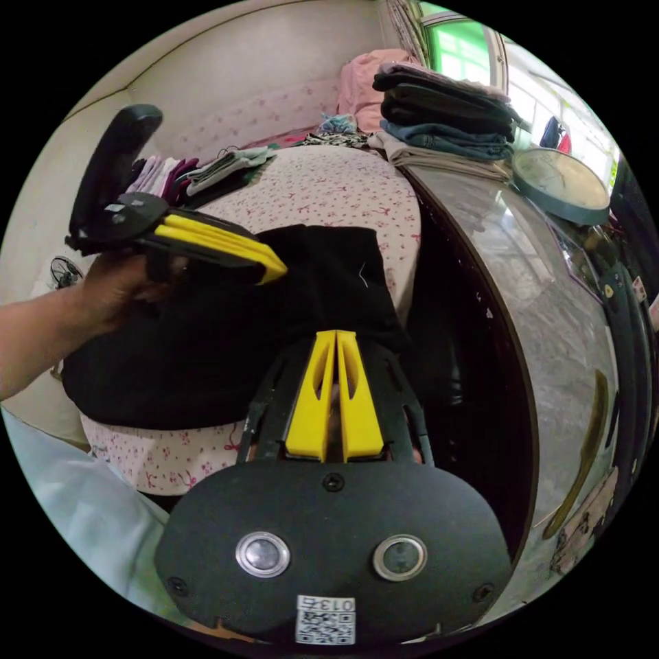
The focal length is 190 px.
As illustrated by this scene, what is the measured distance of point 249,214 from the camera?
377 millimetres

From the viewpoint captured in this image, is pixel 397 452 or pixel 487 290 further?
pixel 487 290

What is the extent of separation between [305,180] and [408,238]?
0.36 meters

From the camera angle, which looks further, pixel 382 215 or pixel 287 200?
pixel 287 200

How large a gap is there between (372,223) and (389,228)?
0.106ft

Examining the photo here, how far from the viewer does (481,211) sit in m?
0.24

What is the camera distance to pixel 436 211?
0.28 metres

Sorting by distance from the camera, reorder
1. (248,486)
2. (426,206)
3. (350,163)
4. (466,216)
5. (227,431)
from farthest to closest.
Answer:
(350,163) → (426,206) → (466,216) → (227,431) → (248,486)

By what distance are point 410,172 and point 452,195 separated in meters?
0.14

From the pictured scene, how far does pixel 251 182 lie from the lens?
1.629ft

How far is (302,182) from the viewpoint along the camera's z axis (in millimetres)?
416

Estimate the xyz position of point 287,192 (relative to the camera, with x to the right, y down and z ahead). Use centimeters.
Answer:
(-10.7, -35.3, 39.7)

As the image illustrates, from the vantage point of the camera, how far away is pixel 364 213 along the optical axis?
12.13 inches

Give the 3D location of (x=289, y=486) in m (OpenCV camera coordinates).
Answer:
(-0.012, 0.043, 0.043)

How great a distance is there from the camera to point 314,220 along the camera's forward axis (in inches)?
12.50

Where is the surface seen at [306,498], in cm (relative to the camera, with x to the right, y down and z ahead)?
(-0.7, 4.5, 4.1)

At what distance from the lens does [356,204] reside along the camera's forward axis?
1.070 feet

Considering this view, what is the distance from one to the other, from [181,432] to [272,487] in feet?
0.80

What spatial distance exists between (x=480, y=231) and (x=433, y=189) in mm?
144

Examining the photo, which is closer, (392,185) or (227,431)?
(227,431)

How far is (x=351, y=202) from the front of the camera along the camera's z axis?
33.1 centimetres

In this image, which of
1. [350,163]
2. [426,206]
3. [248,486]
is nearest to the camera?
[248,486]

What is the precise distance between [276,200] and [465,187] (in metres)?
0.44
